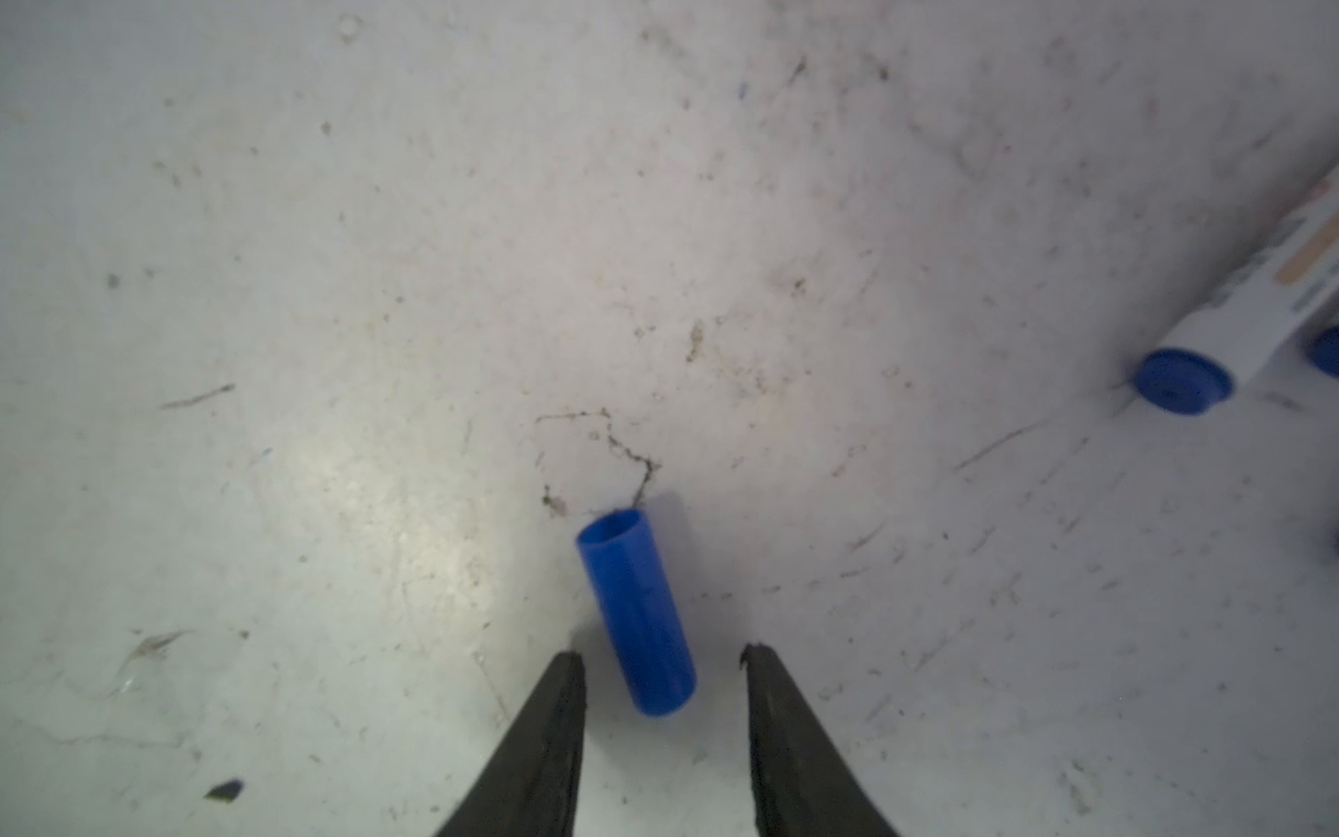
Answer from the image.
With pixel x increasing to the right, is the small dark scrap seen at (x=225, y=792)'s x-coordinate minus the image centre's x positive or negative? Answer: negative
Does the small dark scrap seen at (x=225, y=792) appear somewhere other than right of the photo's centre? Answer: yes
